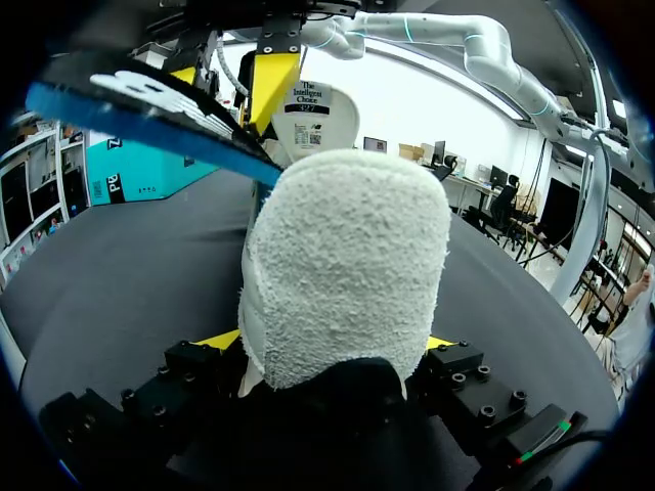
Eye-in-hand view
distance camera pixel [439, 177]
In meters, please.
about 2.113 m

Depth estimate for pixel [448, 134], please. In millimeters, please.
about 2894 mm

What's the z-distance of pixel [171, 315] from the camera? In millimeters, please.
about 128 mm

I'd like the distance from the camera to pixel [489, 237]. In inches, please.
about 101.9 in

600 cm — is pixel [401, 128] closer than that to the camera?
yes

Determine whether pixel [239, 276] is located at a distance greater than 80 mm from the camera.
yes

